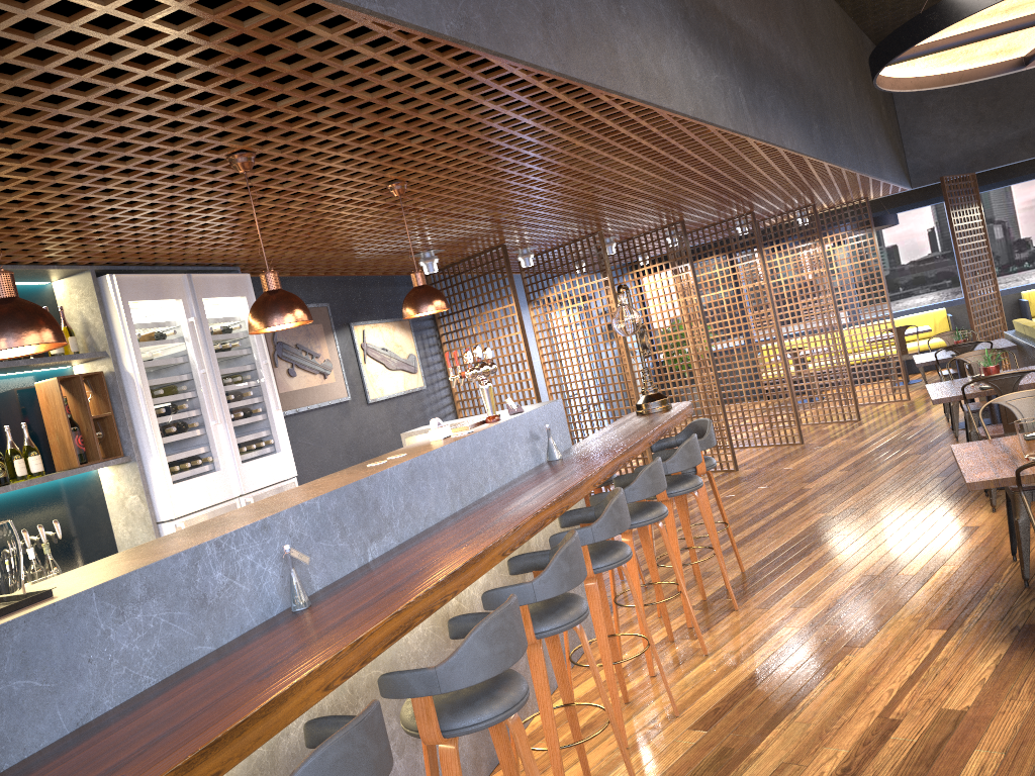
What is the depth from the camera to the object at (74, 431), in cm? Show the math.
Edge pixels: (65, 398), (84, 464)
Actual size across the view ≈ 35.8 cm
Size in the image = √((84 − 65)² + (464 − 398)²) = 69 px
Focal length ≈ 900 px
Depth = focal length × actual size ÷ size in the image = 900 × 35.8 ÷ 69 = 467.0 cm
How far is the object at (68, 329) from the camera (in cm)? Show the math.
Edge pixels: (59, 306), (75, 353)
Actual size across the view ≈ 27.0 cm
Size in the image = √((75 − 59)² + (353 − 306)²) = 50 px
Depth = focal length × actual size ÷ size in the image = 900 × 27.0 ÷ 50 = 486.0 cm
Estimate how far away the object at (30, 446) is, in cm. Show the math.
Edge pixels: (22, 421), (39, 476)
Actual size across the view ≈ 28.2 cm
Size in the image = √((39 − 22)² + (476 − 421)²) = 58 px
Depth = focal length × actual size ÷ size in the image = 900 × 28.2 ÷ 58 = 437.6 cm
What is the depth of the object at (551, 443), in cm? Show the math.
Edge pixels: (548, 424), (549, 461)
Actual size across the view ≈ 21.1 cm
Size in the image = √((549 − 548)² + (461 − 424)²) = 37 px
Depth = focal length × actual size ÷ size in the image = 900 × 21.1 ÷ 37 = 513.2 cm
